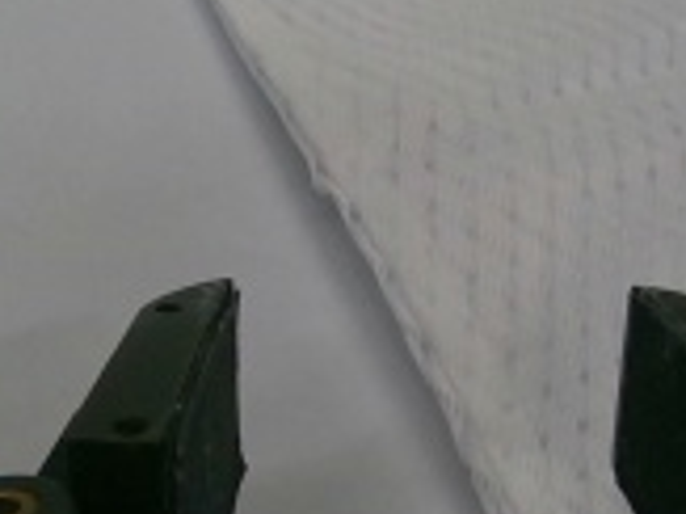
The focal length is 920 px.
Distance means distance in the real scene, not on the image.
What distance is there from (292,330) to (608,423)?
0.054 m

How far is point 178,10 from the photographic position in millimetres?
190

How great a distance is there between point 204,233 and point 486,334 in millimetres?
51

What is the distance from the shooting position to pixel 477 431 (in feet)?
0.465

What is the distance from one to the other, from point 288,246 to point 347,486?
0.044 m

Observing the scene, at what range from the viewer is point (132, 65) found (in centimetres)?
17.9

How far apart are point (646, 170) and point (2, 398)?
12.6 cm

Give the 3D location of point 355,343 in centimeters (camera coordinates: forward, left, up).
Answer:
(14.8, -0.2, -1.4)

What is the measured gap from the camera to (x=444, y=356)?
0.149 meters

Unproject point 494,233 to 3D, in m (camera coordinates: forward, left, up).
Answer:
(0.166, -0.027, 0.004)

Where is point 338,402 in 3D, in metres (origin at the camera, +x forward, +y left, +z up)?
(0.142, 0.001, -0.023)

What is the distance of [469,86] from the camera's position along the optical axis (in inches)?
7.42

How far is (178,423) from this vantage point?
77 millimetres

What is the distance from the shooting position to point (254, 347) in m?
0.145

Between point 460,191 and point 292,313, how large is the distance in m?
0.042

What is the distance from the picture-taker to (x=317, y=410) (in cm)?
14.0

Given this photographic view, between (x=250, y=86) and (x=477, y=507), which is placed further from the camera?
(x=250, y=86)

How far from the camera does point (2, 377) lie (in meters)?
0.136

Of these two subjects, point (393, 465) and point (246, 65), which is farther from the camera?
point (246, 65)

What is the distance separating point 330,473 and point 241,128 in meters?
0.070
